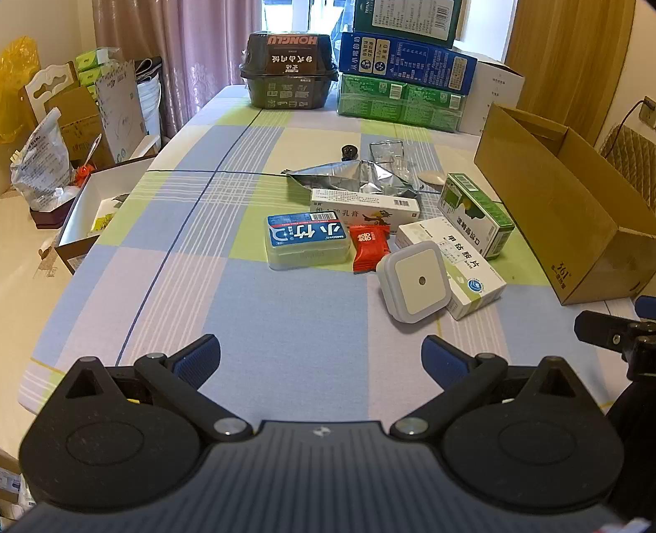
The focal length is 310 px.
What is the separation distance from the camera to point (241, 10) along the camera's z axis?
108.8 centimetres

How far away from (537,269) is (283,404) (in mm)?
354

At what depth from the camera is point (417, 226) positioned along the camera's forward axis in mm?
340

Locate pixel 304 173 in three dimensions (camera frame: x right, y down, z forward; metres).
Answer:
(-0.028, -0.114, 0.368)

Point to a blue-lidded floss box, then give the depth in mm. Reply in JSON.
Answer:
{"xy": [307, 240], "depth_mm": 301}

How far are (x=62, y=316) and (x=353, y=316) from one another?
1.032 feet

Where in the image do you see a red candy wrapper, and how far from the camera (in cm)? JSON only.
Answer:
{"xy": [368, 247], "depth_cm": 31.7}

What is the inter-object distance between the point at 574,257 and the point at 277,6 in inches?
73.60

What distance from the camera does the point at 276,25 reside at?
1.374 meters

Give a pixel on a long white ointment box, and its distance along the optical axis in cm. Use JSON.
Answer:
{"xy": [365, 207], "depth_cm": 34.1}

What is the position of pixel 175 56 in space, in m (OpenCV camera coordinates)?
(-0.784, -1.085, 1.185)

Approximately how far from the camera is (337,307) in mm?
289

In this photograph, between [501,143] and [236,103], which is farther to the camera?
[236,103]

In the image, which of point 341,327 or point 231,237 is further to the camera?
point 231,237

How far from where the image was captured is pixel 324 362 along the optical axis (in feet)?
0.821

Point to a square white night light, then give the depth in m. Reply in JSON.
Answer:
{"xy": [414, 281], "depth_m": 0.264}

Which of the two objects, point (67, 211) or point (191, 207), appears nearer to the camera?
point (191, 207)

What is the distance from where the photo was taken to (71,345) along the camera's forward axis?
22.2cm

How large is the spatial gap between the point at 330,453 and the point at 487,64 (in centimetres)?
72.0

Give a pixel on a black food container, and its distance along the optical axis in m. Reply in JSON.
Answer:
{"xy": [288, 70], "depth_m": 0.523}

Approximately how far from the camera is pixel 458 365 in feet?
0.326

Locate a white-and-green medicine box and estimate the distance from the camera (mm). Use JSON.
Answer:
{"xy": [456, 263], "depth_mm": 305}

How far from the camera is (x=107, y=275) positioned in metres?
0.284
